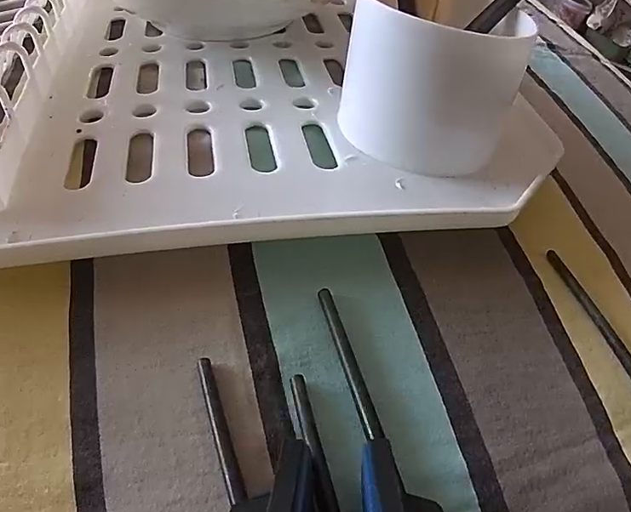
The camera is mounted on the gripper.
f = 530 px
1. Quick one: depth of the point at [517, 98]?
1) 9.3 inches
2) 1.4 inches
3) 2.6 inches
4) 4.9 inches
1) 9.3 inches
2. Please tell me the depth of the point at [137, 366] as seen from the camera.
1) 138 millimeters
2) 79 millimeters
1) 138 millimeters
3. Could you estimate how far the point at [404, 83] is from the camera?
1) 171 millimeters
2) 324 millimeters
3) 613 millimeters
1) 171 millimeters
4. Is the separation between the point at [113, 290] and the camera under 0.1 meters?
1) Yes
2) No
2) No
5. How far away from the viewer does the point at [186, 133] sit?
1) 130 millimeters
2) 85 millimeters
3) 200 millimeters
3) 200 millimeters
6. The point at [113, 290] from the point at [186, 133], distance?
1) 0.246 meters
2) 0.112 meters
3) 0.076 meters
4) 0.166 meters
3) 0.076 meters
